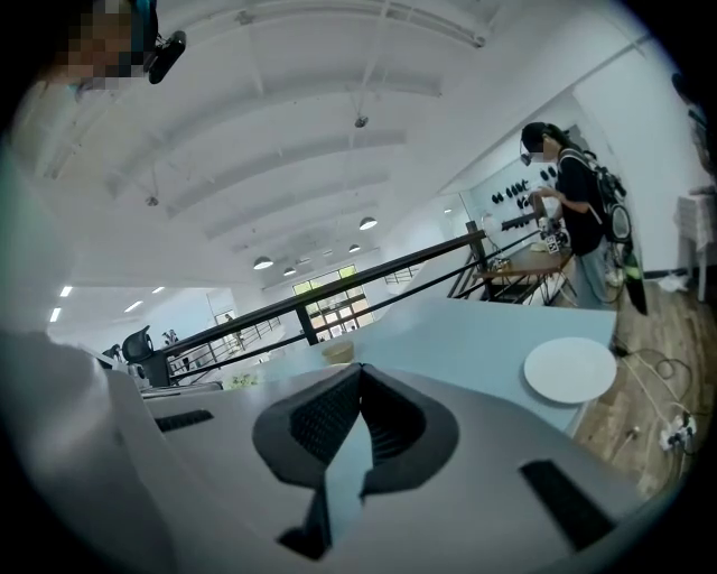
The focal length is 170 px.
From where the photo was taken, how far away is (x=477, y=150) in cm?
191.9

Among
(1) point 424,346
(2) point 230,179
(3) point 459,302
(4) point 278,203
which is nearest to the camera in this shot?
(1) point 424,346

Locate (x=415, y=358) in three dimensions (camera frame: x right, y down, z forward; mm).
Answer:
(142, 193, 404)

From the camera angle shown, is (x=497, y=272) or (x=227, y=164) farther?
(x=227, y=164)

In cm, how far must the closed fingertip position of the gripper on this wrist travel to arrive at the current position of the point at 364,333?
65.3

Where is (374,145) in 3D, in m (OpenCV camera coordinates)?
(0.322, -3.039, 3.101)

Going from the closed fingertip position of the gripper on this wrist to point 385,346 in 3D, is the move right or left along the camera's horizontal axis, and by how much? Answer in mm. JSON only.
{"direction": "right", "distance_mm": 91}

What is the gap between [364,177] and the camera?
405.9 cm

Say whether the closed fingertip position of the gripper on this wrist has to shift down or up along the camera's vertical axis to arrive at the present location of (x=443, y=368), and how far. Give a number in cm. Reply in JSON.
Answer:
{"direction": "down", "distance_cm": 13.0}

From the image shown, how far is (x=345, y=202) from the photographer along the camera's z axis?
15.840 feet

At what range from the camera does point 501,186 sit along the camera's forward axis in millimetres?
3174

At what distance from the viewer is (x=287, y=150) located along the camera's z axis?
8.536 ft

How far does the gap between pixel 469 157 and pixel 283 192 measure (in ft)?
12.977

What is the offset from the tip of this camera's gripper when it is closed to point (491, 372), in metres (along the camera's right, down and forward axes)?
(0.247, 0.111, 0.135)

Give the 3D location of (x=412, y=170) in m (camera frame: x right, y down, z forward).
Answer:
(1.258, -2.683, 3.506)

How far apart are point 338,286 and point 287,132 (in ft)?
10.265

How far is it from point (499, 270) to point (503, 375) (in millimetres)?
999

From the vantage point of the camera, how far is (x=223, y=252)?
14.167ft

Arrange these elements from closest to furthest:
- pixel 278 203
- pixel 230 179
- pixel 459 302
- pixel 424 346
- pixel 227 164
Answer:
pixel 424 346
pixel 459 302
pixel 227 164
pixel 230 179
pixel 278 203

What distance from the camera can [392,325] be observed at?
0.706 metres

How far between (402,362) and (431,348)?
8.8 cm

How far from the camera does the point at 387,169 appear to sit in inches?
156.22

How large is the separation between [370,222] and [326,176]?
5.359ft

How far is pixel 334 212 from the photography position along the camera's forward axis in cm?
512.2

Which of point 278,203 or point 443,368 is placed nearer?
point 443,368

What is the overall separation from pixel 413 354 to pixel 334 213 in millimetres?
5442
